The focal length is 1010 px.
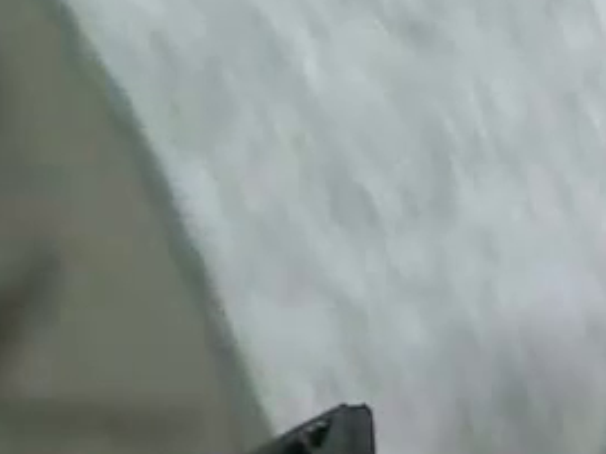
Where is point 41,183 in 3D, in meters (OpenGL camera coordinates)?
(-0.042, 0.007, -0.172)

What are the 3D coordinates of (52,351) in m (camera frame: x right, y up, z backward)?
(-0.040, -0.020, -0.170)

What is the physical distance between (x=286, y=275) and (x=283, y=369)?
16 millimetres

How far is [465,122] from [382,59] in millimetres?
18

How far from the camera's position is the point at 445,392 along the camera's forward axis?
178mm

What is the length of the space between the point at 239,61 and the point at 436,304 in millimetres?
54

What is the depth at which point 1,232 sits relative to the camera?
0.558ft

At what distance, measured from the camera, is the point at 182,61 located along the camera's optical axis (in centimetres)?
17.5

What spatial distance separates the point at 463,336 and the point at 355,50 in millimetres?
54

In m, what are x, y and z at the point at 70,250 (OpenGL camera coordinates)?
(-0.037, -0.004, -0.172)

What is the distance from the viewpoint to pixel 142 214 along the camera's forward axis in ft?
0.571

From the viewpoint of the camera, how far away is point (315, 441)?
4.90 inches

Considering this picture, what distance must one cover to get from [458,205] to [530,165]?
0.050ft

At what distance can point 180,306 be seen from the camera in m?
0.174

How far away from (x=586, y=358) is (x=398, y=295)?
3.7cm

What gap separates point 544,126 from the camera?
0.180 metres

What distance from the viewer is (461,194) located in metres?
0.179

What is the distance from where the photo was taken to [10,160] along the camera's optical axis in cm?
17.2
